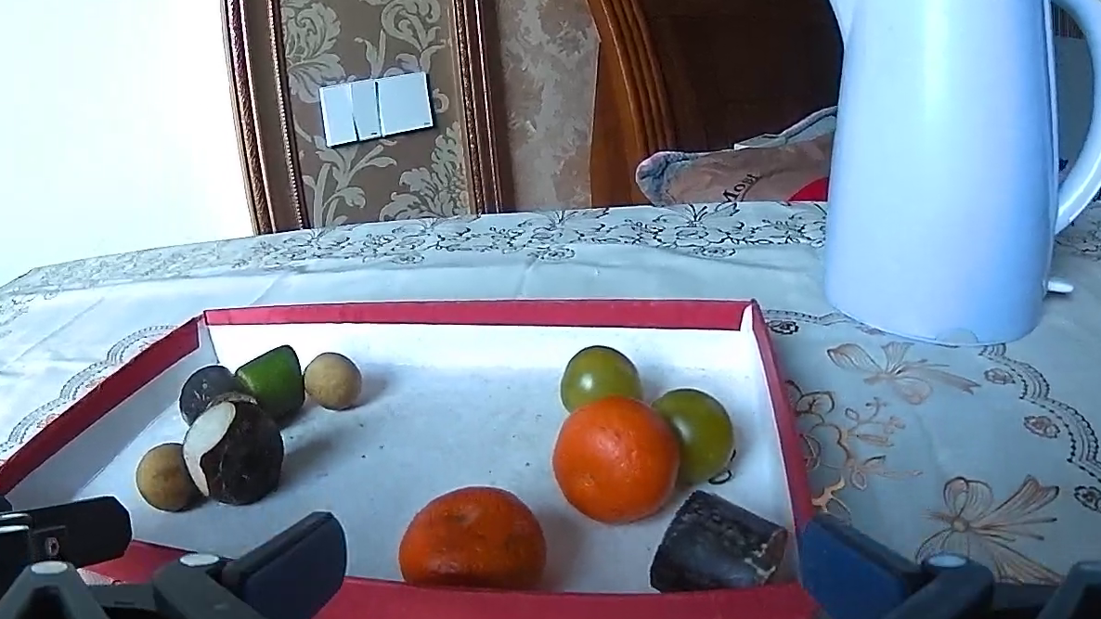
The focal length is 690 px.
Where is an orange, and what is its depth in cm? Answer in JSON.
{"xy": [616, 456], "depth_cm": 21.8}
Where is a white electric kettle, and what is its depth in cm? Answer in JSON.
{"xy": [952, 204], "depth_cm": 33.0}
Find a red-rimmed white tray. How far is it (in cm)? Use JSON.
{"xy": [461, 405], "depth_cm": 31.9}
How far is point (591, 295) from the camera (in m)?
0.444
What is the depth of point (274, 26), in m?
0.828
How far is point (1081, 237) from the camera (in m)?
0.510
